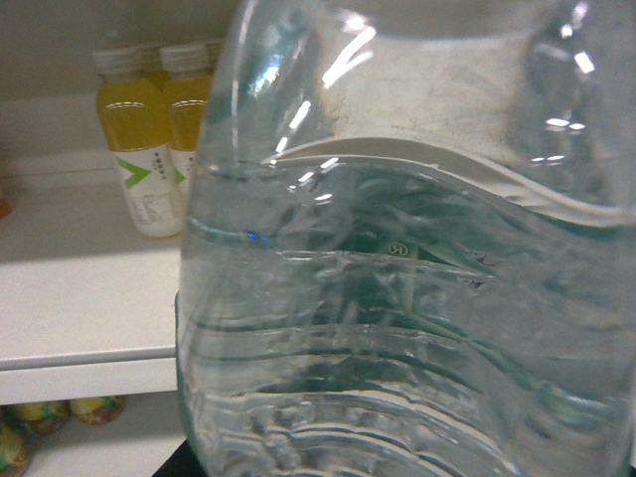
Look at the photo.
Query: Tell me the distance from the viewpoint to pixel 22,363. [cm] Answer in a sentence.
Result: Relative to the camera, pixel 22,363 sits at a depth of 29.7 cm.
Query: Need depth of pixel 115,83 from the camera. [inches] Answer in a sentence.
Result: The estimated depth of pixel 115,83 from the camera is 14.4 in.
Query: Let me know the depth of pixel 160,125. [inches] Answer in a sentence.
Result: The z-distance from the camera to pixel 160,125 is 14.8 in.
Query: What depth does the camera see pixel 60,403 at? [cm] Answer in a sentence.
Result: Pixel 60,403 has a depth from the camera of 56.6 cm.
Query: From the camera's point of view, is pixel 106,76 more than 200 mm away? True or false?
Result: True
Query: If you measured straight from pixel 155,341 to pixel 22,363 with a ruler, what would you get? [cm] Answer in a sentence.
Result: A string stretched from pixel 155,341 to pixel 22,363 would measure 9.9 cm.
